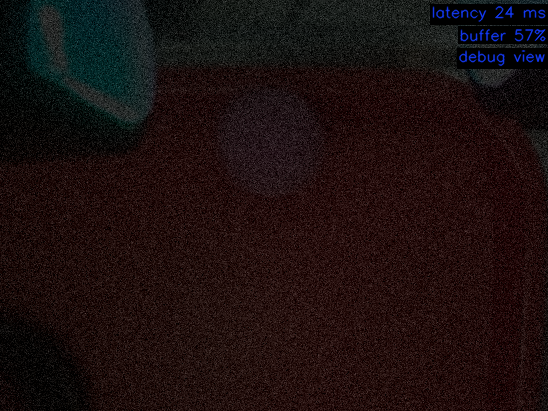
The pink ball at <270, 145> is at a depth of 15.5cm.
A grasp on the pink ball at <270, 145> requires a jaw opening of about 4.3cm.
